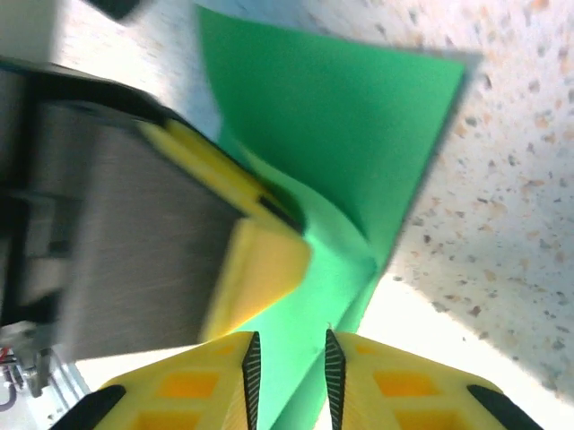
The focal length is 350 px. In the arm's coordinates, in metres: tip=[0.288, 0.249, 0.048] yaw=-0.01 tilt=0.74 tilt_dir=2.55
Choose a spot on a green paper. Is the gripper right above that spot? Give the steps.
Green paper: at (335, 120)
Spot straight below the gripper: (358, 309)
Offset right in the picture ≈ -0.008 m
Offset up in the picture ≈ 0.066 m
Picture right, in the arm's axes = (cos(yaw), sin(yaw)) = (cos(-0.01), sin(-0.01)) = (1.000, -0.010)
Picture up, in the arm's axes = (-sin(yaw), cos(yaw)) = (0.010, 1.000)
Move = offset right × picture right + offset up × picture up = -0.008 × (1.000, -0.010) + 0.066 × (0.010, 1.000) = (-0.007, 0.066) m
New position = tip + move = (0.288, 0.249) + (-0.007, 0.066) = (0.281, 0.315) m
Distance to move = √((-0.007)² + 0.066²) = 0.066 m
Lined up (within 0.02 m)? 0.066 ≥ 0.02, so no
